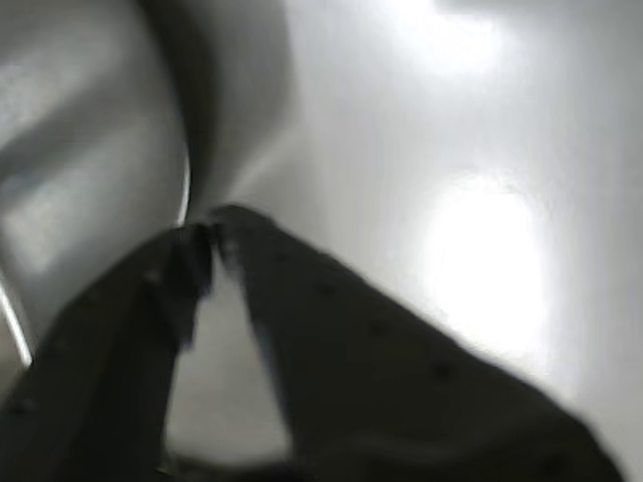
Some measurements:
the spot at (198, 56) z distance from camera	214 millimetres
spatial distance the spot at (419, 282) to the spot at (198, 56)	103 millimetres
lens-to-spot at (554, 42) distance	166 millimetres
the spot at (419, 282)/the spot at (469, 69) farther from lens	The spot at (419, 282)
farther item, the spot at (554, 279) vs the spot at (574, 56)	The spot at (554, 279)
